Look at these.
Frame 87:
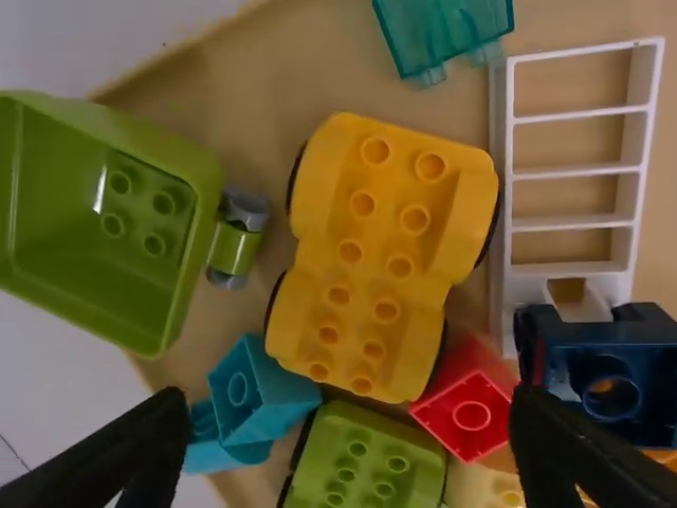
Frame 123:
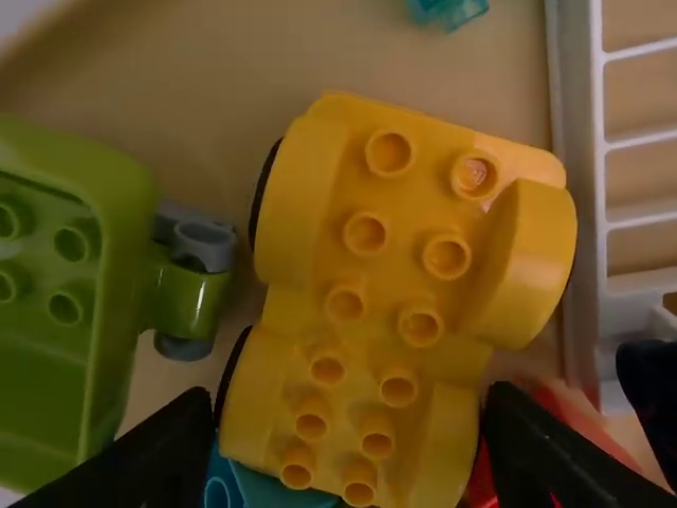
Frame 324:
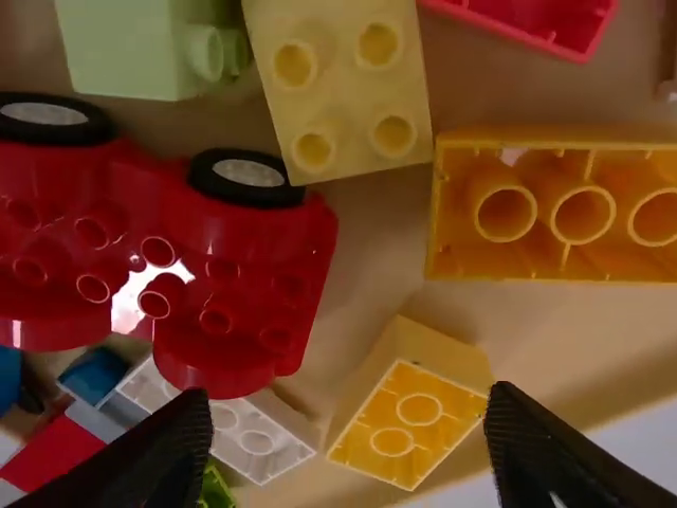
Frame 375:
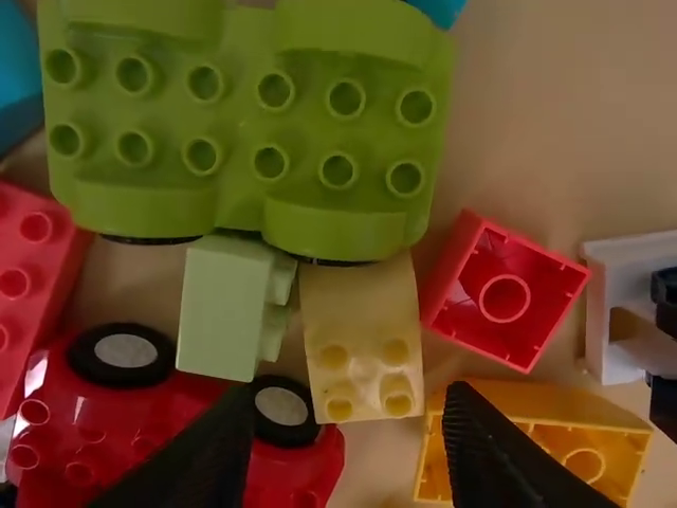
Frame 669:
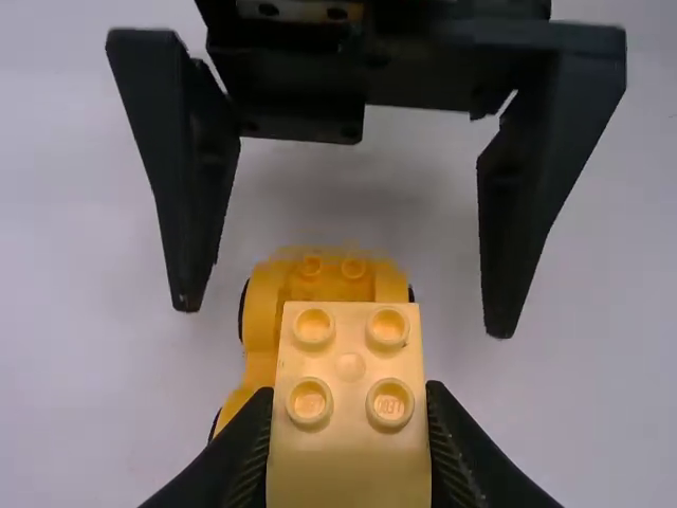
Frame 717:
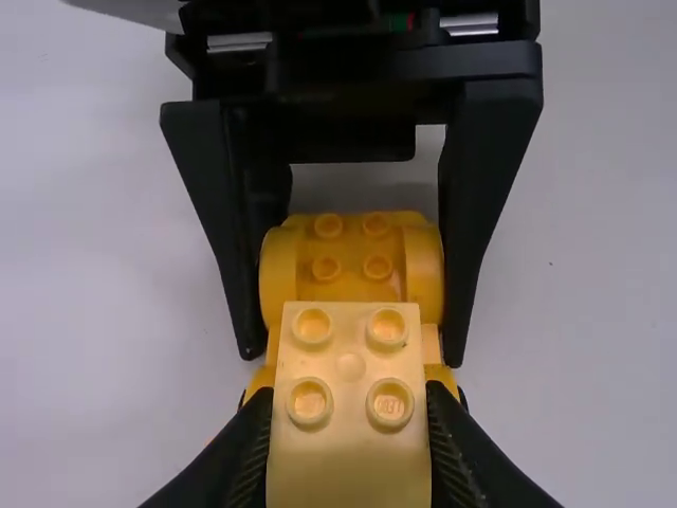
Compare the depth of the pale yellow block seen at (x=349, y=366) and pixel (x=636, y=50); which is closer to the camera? the pale yellow block seen at (x=349, y=366)
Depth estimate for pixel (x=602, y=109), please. 7.9 inches
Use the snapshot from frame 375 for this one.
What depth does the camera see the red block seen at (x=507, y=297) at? 4.6 inches
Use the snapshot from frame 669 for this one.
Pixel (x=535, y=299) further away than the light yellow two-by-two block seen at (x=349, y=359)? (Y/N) Y
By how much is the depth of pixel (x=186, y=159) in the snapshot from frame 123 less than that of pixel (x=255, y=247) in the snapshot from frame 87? 1.7 inches
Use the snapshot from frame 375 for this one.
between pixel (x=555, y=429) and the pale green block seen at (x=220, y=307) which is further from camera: pixel (x=555, y=429)
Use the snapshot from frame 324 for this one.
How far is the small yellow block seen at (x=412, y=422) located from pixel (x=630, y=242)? 3.1 inches
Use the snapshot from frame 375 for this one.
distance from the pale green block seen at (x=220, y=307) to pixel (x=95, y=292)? 2.4 inches
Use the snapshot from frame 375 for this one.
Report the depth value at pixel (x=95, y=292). 5.4 inches
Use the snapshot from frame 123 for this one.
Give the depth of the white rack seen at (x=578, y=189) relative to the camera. 3.6 inches
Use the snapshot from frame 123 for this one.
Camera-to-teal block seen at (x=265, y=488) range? 3.6 inches
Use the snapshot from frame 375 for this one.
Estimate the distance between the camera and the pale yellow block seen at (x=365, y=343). 4.7 inches
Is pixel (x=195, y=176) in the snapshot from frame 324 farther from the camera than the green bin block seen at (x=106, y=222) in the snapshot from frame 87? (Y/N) N
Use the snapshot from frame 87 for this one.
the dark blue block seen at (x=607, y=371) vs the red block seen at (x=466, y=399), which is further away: the red block
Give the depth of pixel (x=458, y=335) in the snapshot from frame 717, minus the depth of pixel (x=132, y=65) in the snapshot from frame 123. 0.9 inches
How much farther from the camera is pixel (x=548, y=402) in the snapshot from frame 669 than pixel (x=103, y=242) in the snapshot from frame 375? 0.8 inches
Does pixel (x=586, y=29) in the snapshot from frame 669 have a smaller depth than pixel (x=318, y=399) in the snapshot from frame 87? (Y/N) Y
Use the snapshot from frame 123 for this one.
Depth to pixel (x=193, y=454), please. 3.3 inches
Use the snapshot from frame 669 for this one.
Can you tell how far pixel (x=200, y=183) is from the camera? 5.0 inches
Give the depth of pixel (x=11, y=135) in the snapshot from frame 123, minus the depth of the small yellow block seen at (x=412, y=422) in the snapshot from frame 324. -1.9 inches
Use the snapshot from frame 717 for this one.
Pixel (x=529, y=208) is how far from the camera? 6.8 inches
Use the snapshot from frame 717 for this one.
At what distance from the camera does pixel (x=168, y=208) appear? 7.0 inches
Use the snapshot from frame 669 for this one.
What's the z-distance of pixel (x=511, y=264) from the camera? 4.6 inches
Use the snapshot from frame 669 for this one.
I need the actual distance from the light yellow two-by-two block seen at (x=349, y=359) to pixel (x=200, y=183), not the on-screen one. 3.0 inches
